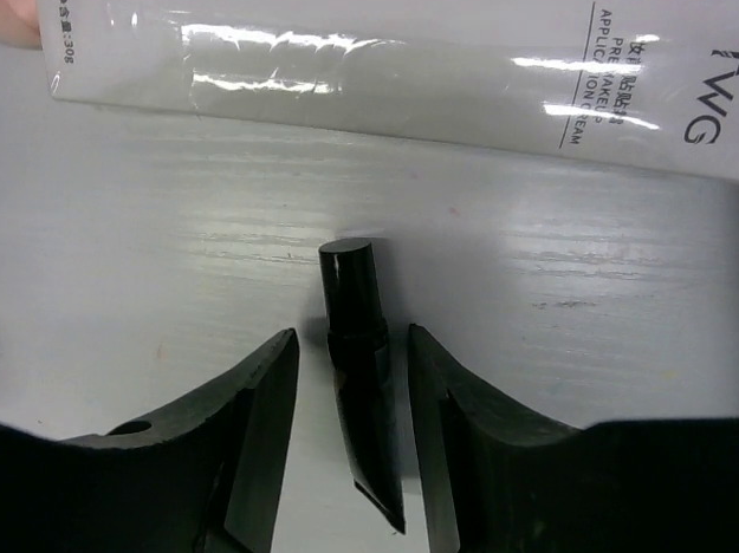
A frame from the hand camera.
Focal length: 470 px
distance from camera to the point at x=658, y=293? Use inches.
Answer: It's roughly 5.2in from the lens.
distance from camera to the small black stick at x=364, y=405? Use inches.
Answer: It's roughly 5.4in from the lens.
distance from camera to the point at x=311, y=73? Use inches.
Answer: It's roughly 4.0in from the lens.
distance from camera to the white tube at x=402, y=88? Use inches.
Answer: It's roughly 3.9in from the lens.
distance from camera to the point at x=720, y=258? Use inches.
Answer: It's roughly 5.0in from the lens.
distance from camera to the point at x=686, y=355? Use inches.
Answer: It's roughly 5.4in from the lens.
